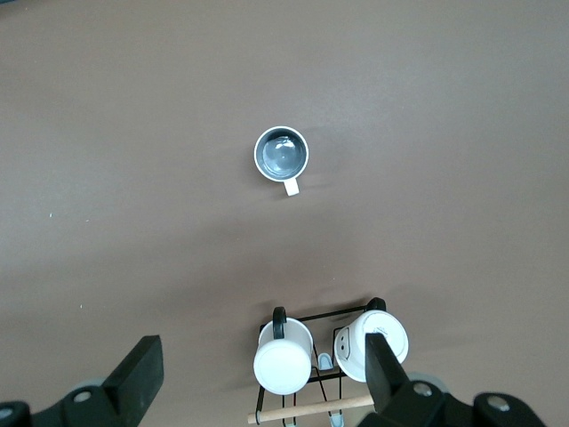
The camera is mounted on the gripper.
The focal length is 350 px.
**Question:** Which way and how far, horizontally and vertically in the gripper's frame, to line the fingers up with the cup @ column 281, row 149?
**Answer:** 0.6 centimetres to the right, 12.1 centimetres up.

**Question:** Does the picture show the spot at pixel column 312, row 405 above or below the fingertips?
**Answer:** Below.

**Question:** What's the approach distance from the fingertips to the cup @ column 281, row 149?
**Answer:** 42.4 centimetres.

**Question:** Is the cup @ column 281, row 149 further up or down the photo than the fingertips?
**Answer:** Up.

